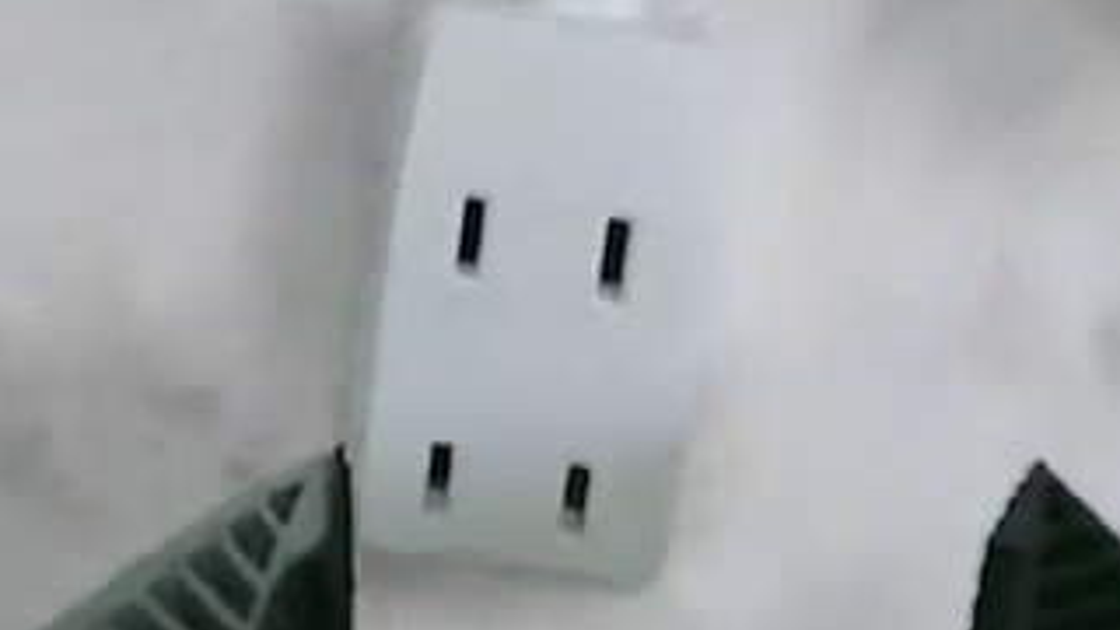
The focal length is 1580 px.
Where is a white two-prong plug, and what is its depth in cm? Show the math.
Position in the image: (551, 260)
Edges: (390, 224), (712, 269)
Size in the image = sqrt((712 - 390)^2 + (269 - 224)^2) = 325 px
Actual size ≈ 2.9 cm
Distance from the camera = focal length * actual size / size in the image = 1580 * 2.9 / 325 = 14.1 cm
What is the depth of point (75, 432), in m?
0.165
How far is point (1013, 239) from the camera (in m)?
0.146
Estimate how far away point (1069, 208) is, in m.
0.145
